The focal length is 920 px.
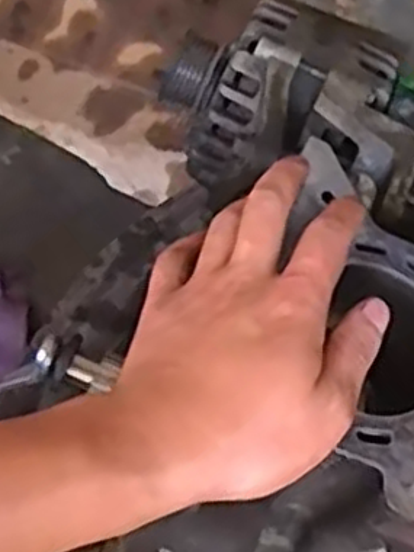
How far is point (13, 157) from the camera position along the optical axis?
87.7 cm

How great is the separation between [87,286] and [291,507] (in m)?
0.26

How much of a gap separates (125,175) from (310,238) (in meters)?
0.50

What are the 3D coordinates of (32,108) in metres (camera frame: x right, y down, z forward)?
(-0.171, -0.165, 0.897)

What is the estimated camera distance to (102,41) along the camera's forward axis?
36.11 inches

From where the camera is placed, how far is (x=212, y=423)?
0.34 metres

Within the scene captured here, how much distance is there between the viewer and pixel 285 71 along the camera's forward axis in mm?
548

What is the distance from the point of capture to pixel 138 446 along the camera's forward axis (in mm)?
334

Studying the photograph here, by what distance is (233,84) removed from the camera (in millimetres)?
559

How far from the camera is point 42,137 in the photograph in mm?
882

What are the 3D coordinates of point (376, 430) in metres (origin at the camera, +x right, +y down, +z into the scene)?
(0.075, 0.068, 0.406)

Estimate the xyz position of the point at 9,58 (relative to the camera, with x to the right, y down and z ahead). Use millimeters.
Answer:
(-198, -218, 914)

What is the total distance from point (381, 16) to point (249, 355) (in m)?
0.68

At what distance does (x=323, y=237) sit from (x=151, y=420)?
116mm

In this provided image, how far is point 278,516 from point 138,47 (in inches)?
21.90

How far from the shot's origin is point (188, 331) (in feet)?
1.24

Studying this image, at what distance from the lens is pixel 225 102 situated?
0.56m
